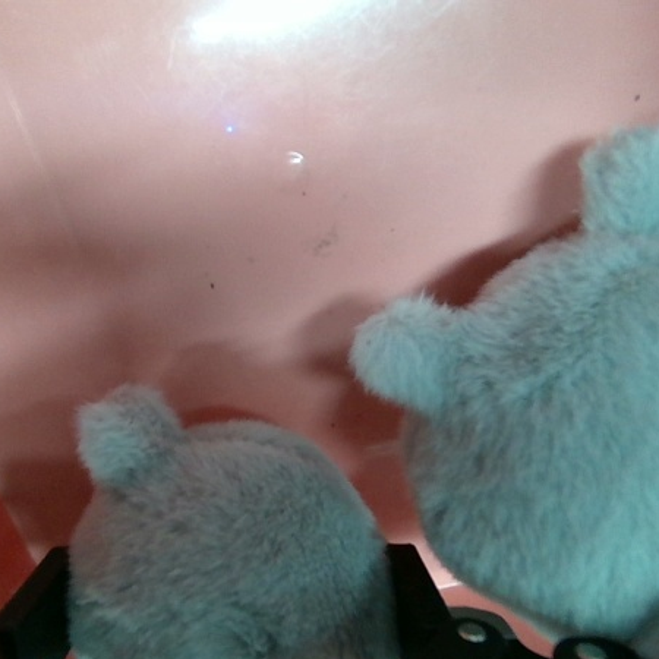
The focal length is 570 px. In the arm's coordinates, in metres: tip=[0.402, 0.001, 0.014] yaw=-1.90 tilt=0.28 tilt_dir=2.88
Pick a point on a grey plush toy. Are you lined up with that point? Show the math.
Grey plush toy: pixel (226, 564)
Spot straight below the gripper: (236, 515)
Error right in the image ≈ 0.000 m
Error up in the image ≈ 0.034 m (as if seen from straight overhead; perspective puts the point's pixel below the landing spot)
Image right, in the arm's axes = (cos(yaw), sin(yaw)) = (cos(-1.90), sin(-1.90)) = (-0.323, -0.946)
Image up, in the arm's axes = (-sin(yaw), cos(yaw)) = (0.946, -0.323)
Move = error right × image right + error up × image up = 0.000 × (-0.323, -0.946) + 0.034 × (0.946, -0.323) = (0.032, -0.011) m
Target = tip + move = (0.402, 0.001) + (0.032, -0.011) = (0.434, -0.010) m
Distance to move = √(0.032² + (-0.011)²) = 0.034 m
Lined up (within 0.02 m)? 0.034 ≥ 0.02, so no
